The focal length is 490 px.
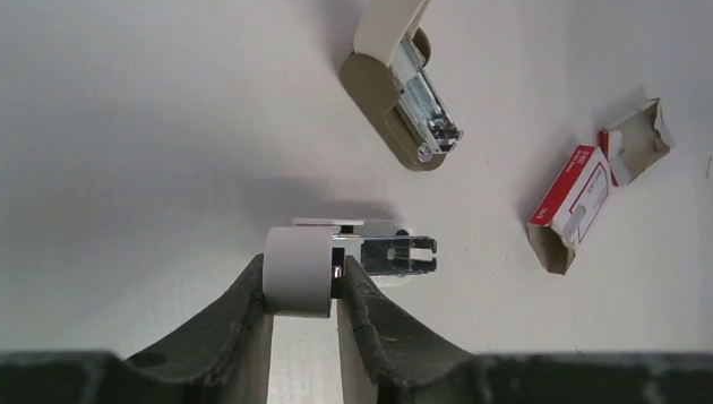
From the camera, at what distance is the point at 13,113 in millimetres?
124

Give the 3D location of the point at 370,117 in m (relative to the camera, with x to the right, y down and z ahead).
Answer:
(0.005, -0.034, 0.201)

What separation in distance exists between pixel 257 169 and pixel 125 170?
45 millimetres

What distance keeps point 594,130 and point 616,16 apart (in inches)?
3.27

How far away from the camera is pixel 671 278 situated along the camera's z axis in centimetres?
39.5

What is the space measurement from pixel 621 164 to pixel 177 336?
316 millimetres

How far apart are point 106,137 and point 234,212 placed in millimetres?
47

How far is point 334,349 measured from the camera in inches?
7.56

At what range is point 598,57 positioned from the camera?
32.4cm

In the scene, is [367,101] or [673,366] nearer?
[673,366]

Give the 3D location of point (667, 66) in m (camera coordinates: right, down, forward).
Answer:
(0.234, -0.103, 0.391)

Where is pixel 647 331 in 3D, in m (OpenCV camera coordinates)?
(0.209, 0.093, 0.369)

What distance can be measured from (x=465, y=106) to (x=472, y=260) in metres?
0.075

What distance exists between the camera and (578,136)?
0.310m

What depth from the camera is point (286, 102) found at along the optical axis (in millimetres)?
179

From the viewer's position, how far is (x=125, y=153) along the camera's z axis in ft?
0.469

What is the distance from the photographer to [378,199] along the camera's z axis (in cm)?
20.7

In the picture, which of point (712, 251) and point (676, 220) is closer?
point (676, 220)

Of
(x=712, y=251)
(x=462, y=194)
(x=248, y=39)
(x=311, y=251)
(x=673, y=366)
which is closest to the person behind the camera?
(x=673, y=366)

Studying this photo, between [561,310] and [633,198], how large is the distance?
112mm

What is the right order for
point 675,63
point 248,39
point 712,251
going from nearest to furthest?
point 248,39, point 675,63, point 712,251

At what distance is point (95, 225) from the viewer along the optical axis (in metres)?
0.137
